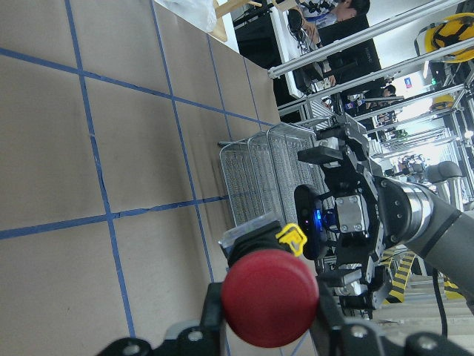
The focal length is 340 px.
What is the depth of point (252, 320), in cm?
12.9
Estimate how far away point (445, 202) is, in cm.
40.3
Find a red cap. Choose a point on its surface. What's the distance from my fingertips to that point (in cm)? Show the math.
Where the fingertips would meet: at (265, 302), depth ≈ 16.0 cm
Red cap: at (270, 294), depth ≈ 12.9 cm
Forward = object depth - fingertip depth = 12.9 - 16.0 = -3.1 cm
Right of the fingertips ≈ 0.0 cm
Down from the fingertips ≈ -1.4 cm
Distance = √(forward² + right² + down²) = √((-3.1)² + 0.0² + (-1.4)²) = 3.4 cm
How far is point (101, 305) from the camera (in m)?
0.490
